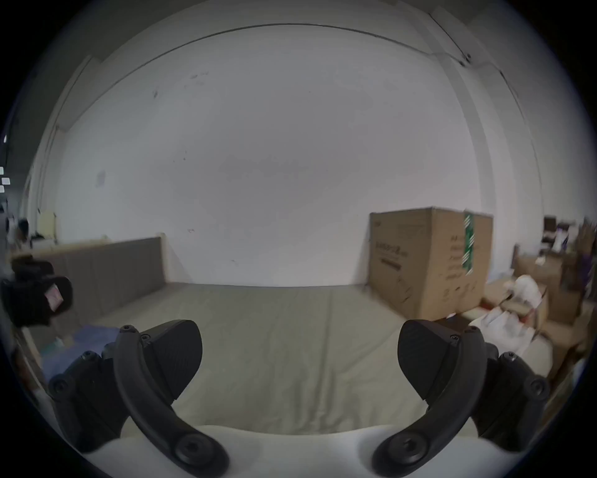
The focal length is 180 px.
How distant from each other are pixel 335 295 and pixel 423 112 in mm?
1700

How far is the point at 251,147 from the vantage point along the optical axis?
42.74 inches

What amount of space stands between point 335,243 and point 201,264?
3.131ft

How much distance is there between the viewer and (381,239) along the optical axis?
3.257 ft

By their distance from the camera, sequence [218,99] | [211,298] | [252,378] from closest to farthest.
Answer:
[252,378] → [211,298] → [218,99]

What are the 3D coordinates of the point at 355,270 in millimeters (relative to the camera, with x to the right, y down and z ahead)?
(400, 218, 1182)

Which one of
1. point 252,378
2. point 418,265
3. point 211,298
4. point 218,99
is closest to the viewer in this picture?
point 252,378

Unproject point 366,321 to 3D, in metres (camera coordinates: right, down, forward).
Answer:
(0.298, 0.358, 0.680)

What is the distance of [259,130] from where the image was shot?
1075 mm

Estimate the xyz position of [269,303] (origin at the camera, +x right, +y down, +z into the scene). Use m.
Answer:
(-0.151, 0.336, 0.884)

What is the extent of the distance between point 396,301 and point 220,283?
1.12 meters

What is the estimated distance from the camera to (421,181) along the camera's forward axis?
3.626 feet

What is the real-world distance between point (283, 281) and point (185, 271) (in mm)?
743

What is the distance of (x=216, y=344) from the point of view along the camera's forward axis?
505 millimetres

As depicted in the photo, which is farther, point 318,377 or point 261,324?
point 261,324

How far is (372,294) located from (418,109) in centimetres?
158.7

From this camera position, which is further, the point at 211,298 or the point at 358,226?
the point at 358,226

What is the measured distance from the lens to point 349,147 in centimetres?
109.7

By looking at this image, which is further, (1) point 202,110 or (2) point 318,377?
(1) point 202,110

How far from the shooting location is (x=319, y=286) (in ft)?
3.85

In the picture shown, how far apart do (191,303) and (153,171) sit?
1130mm

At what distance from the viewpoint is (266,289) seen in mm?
1085

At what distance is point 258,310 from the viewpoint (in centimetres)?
80.2
